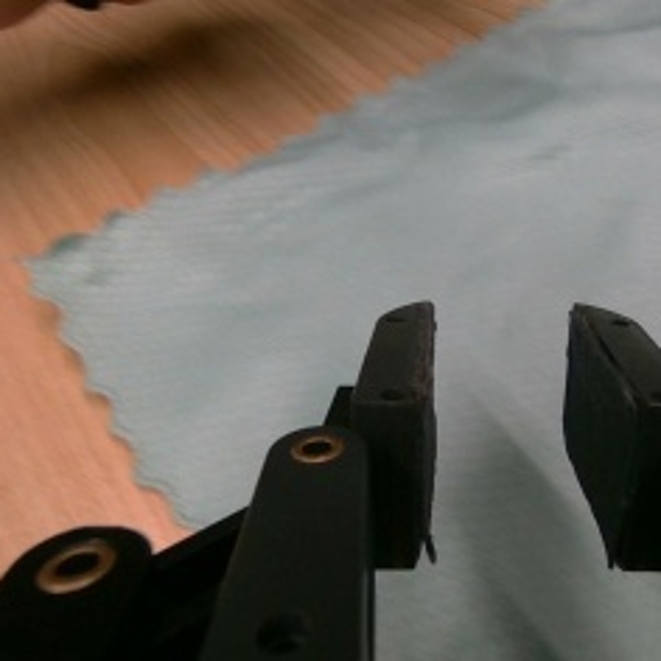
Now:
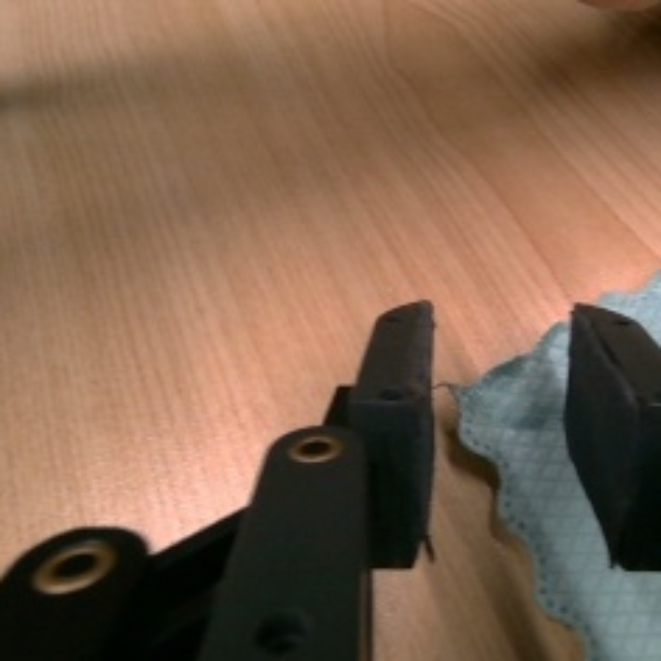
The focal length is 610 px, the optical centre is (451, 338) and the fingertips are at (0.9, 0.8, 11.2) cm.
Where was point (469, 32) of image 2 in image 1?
[112, 54]
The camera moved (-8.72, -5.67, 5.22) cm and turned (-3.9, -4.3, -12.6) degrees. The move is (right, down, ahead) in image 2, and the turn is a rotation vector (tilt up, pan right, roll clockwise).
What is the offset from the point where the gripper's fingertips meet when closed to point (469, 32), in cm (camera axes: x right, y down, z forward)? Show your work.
Same point in image 1: (112, 54)
Lens distortion: small
Corrected for the turn = (112, 54) rotated by (3.9, 4.3, 12.6) degrees = (231, -51)
Shift in x = 231 − 469 = -238 px
Pixels from centre = 231 − 451 = -220 px
Depth = (focal length × move right − pixels from centre × move ahead) ÷ shift = (610 × (-8.72) − (-220) × 5.22) ÷ (-238) = (-5319.2 − (-1148.4)) ÷ (-238) = -4170.8 ÷ (-238) = 17.5 cm
Right of the camera = (x − centre x) × depth ÷ focal length = (469 − 451) × 17.5 ÷ 610 = 0.5 cm
Down from the camera = (y − centre y) × depth ÷ focal length = (32 − 338) × 17.5 ÷ 610 = -8.8 cm
Offset = (right, down, depth) − fingertips = (0.5, -8.8, 17.5) − (0.9, 0.8, 11.2) = (-0.4, -9.6, 6.3) cm
Between the fingers? no
